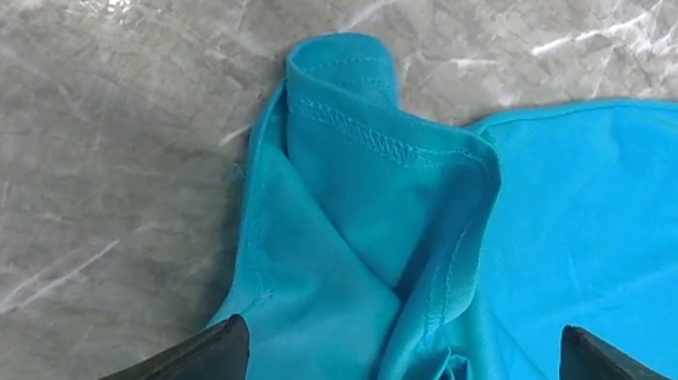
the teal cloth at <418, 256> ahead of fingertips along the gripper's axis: 0.07 m.
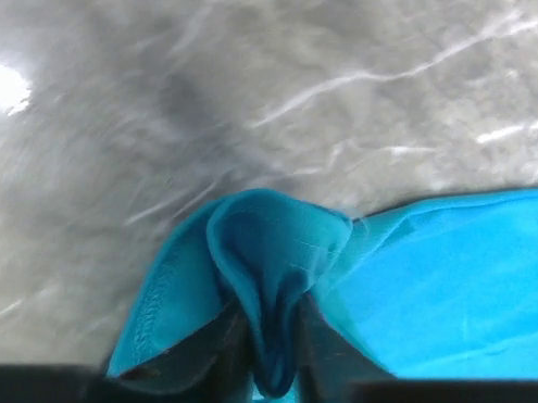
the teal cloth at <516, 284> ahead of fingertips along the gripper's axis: 0.07 m.
